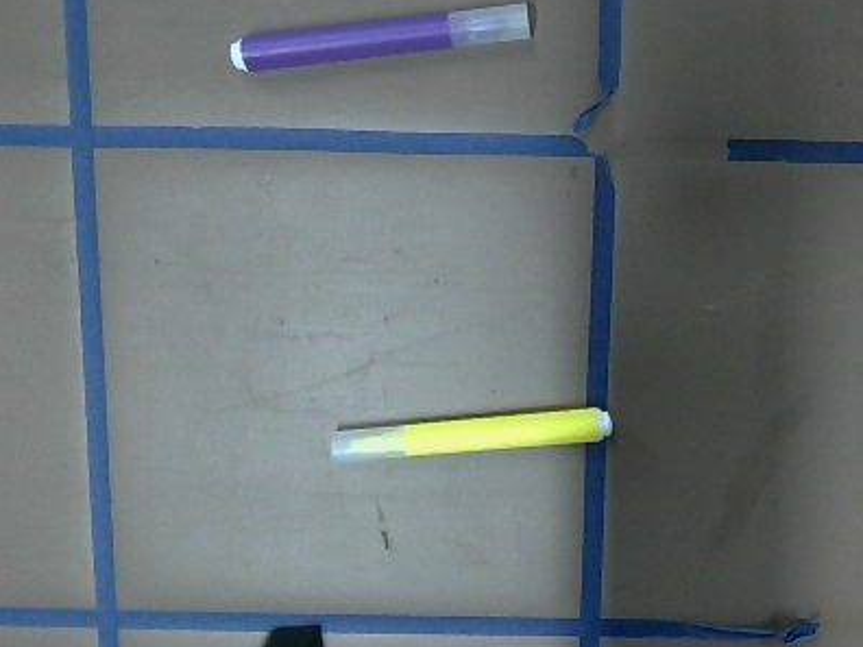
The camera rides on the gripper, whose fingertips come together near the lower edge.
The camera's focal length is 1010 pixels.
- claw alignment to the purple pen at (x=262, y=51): 14 cm to the left, 13 cm up
